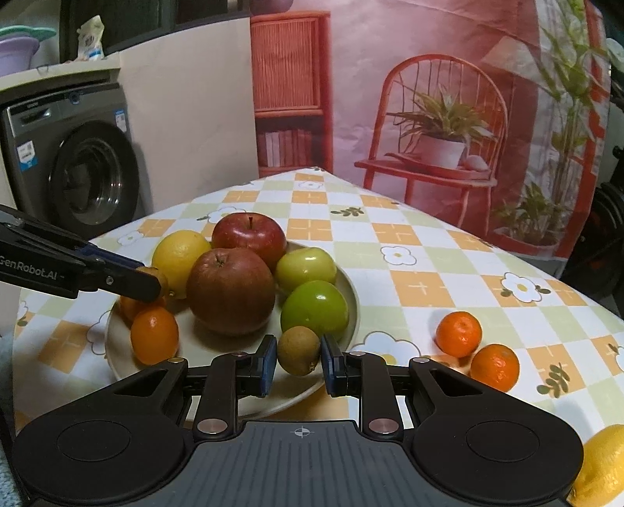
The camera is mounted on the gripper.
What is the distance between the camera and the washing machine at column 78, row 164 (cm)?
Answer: It's about 82 cm away.
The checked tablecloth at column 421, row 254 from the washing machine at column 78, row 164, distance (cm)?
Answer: The distance is about 118 cm.
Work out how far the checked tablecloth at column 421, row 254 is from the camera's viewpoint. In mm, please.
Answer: I'd say 316 mm.
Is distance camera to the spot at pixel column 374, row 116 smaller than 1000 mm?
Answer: yep
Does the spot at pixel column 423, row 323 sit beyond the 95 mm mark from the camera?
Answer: yep
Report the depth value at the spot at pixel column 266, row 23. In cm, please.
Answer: Maybe 54 cm.
